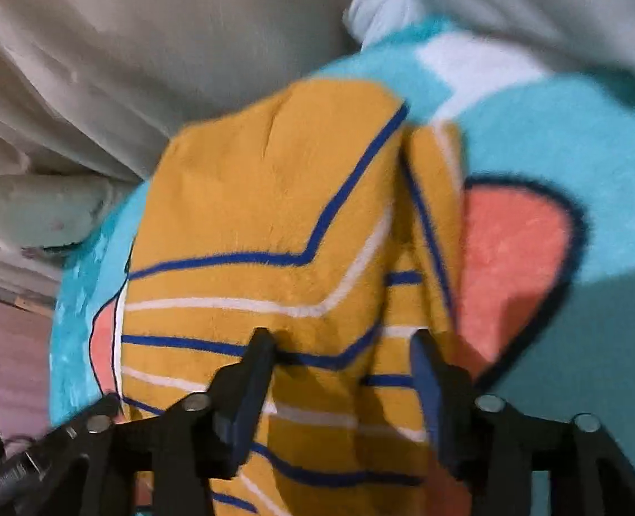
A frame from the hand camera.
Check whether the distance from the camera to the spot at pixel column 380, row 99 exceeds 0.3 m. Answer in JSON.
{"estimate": false}
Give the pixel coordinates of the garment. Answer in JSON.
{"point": [280, 223]}
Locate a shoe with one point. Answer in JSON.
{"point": null}
